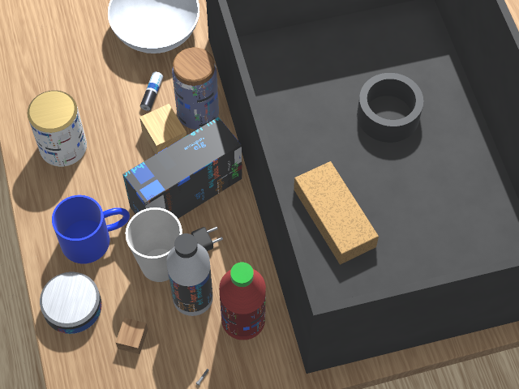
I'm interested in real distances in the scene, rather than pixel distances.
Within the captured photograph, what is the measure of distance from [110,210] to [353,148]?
0.40 metres

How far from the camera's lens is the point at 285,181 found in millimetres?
1666

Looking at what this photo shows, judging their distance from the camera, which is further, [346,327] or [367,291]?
[367,291]

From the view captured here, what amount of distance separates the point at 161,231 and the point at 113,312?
0.449ft

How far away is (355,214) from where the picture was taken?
62.83 inches

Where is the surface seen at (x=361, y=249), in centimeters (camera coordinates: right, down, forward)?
(14.9, 8.0, 158.8)

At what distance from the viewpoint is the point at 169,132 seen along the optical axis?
1.66m

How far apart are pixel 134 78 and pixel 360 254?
1.561 ft

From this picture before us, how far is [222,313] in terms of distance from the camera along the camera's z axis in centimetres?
150.2

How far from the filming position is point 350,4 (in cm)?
179.6

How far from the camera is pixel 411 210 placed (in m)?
1.64

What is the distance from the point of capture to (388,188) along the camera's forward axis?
1660mm

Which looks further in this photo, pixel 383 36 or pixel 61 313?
pixel 383 36

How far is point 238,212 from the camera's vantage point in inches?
64.68

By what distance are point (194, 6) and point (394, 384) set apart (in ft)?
3.01

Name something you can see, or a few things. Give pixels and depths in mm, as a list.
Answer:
- bottle (190, 275): 1448 mm
- can (70, 302): 1535 mm

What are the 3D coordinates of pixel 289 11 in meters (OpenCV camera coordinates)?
(0.048, -0.299, 1.770)

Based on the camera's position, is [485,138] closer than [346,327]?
No
